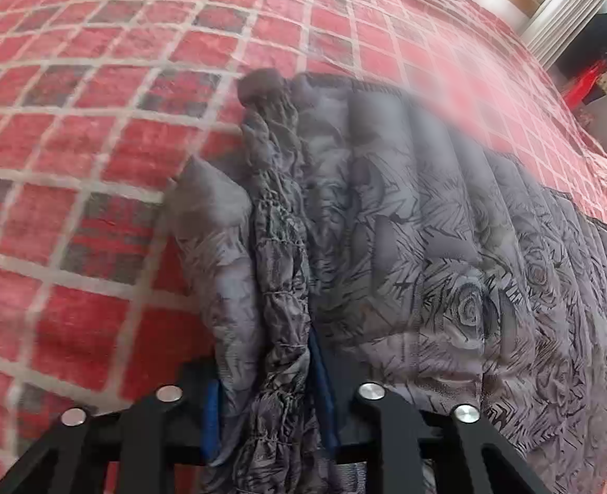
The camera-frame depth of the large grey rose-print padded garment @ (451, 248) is 13.0 cm.
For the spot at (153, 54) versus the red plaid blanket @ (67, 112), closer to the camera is the red plaid blanket @ (67, 112).
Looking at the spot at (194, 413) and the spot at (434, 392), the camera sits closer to the spot at (194, 413).
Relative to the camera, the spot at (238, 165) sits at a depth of 12.8 cm.
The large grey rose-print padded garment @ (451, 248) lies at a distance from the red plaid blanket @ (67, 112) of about 22.2 cm.
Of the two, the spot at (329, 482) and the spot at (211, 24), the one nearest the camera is the spot at (329, 482).
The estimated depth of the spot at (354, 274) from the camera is 12.2 cm.
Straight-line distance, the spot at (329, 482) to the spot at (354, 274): 7.7 cm.
